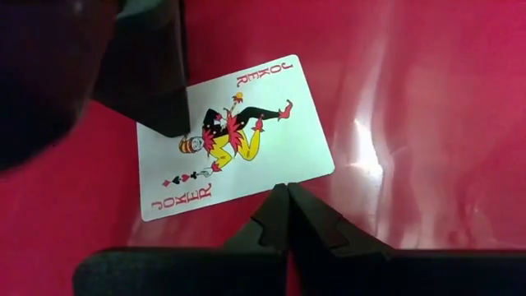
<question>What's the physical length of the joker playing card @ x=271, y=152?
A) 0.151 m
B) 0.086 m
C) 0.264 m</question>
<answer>B</answer>
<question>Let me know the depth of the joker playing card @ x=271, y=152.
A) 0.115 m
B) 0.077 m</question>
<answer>A</answer>
